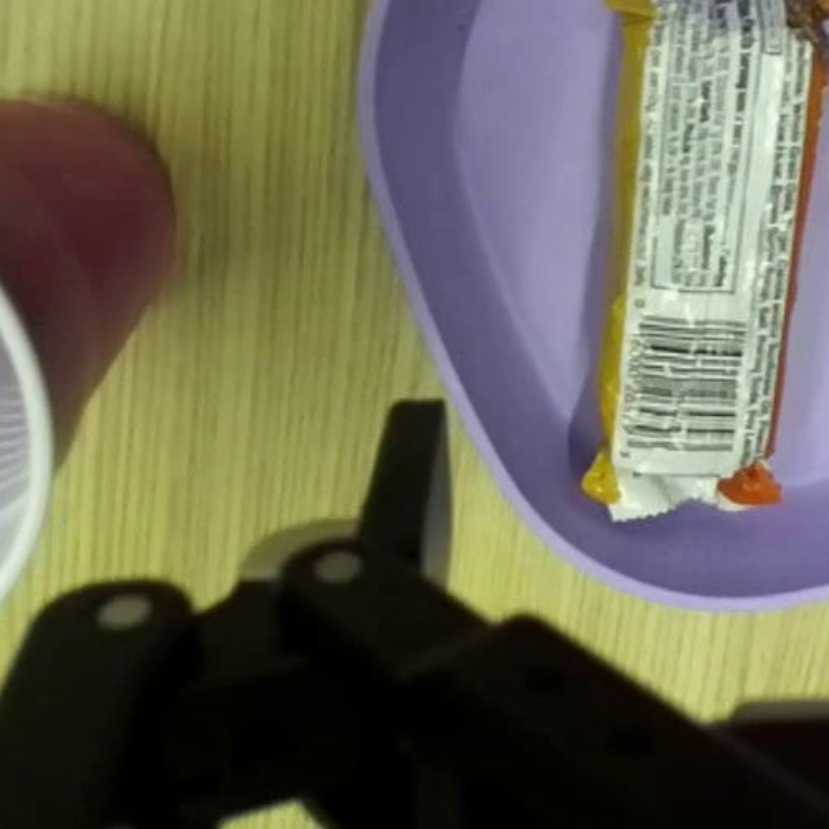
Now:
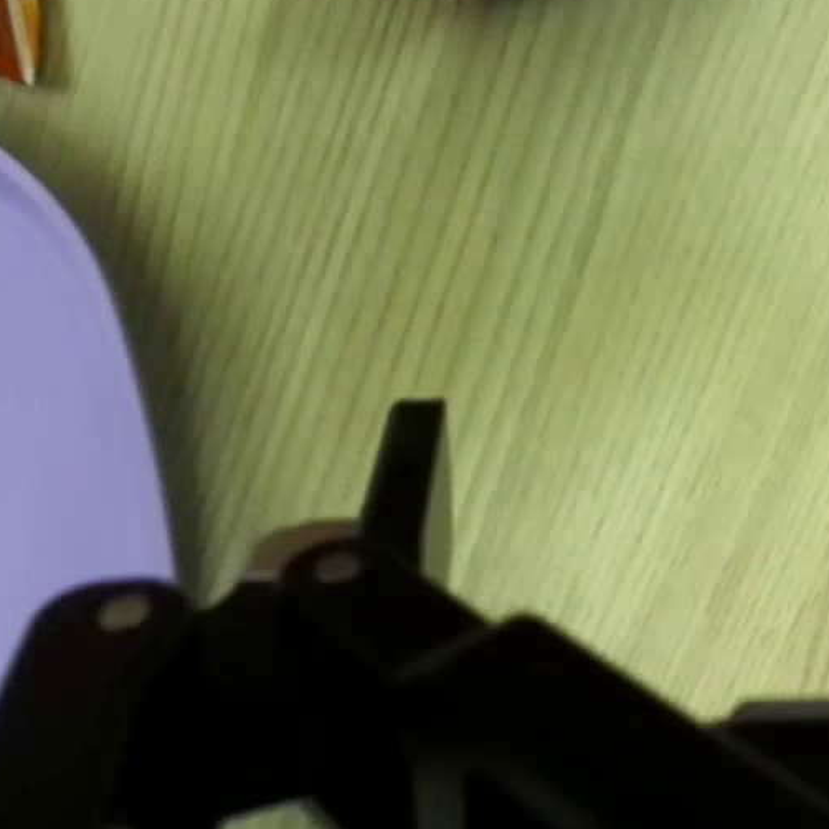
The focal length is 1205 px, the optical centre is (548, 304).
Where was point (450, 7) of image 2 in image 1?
out of view
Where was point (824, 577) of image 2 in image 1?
out of view
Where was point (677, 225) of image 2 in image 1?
out of view
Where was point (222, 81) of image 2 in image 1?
out of view
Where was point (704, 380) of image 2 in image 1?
out of view
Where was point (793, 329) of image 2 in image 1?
out of view
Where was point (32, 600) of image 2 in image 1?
out of view
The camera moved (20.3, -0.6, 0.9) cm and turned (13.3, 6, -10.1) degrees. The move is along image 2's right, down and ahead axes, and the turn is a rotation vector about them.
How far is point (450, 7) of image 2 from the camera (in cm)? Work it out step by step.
Same point in image 1: out of view, so can't triangulate
Estimated depth: about 27.1 cm
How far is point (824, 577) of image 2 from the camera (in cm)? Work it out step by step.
Same point in image 1: out of view, so can't triangulate
Estimated depth: about 28.8 cm
